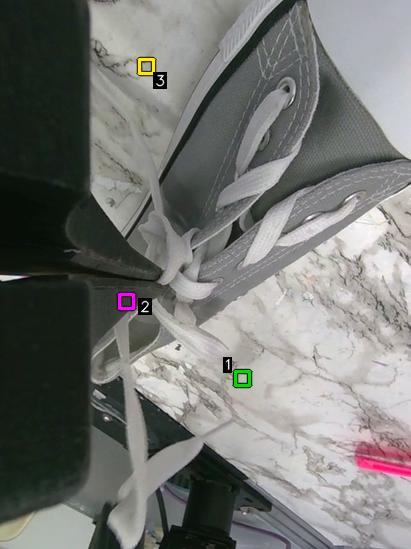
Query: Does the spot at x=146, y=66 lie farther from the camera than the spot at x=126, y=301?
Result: Yes
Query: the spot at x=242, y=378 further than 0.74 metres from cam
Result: No
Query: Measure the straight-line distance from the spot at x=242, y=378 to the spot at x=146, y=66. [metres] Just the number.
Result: 0.242
